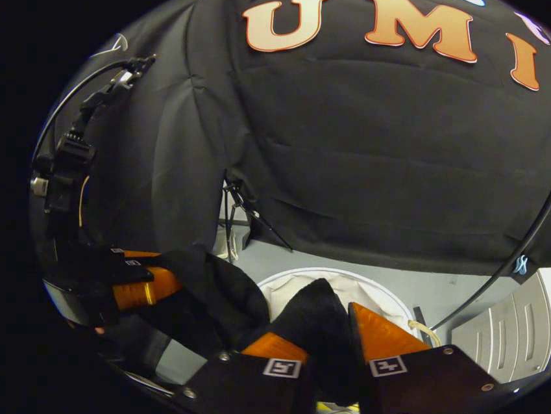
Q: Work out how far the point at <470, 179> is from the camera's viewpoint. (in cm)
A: 49.5 cm.
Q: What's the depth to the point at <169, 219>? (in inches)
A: 34.7 in.
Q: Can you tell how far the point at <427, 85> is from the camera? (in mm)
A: 386 mm.
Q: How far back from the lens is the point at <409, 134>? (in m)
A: 0.515 m.
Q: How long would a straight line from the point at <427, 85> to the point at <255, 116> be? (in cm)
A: 59.8 cm.
